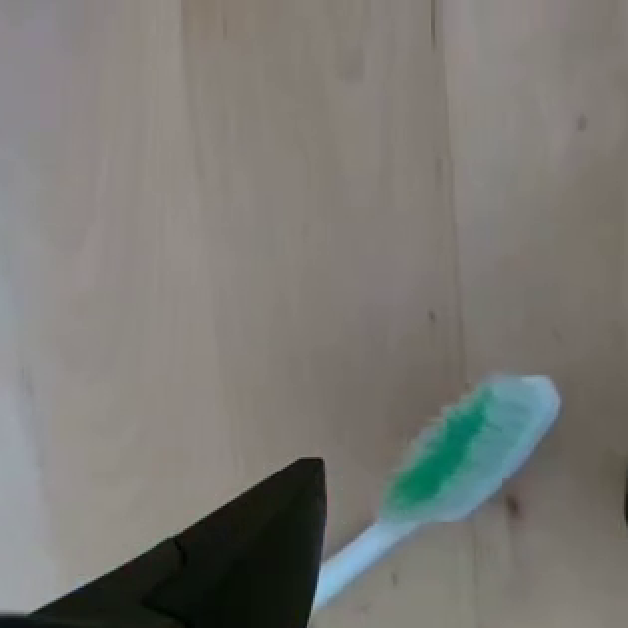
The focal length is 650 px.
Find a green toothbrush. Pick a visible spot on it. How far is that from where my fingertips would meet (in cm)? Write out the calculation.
Where the fingertips would meet: pixel (471, 477), depth ≈ 11.0 cm
Green toothbrush: pixel (471, 449), depth ≈ 10.9 cm
Forward = object depth − fingertip depth = 10.9 − 11.0 = -0.1 cm
Right of the fingertips ≈ 0.0 cm
Down from the fingertips ≈ -0.5 cm
Straight-line distance = √(forward² + right² + down²) = √((-0.1)² + 0.0² + (-0.5)²) = 0.5 cm
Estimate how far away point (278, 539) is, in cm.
8.1
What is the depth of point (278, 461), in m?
0.122
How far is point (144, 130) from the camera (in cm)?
11.6
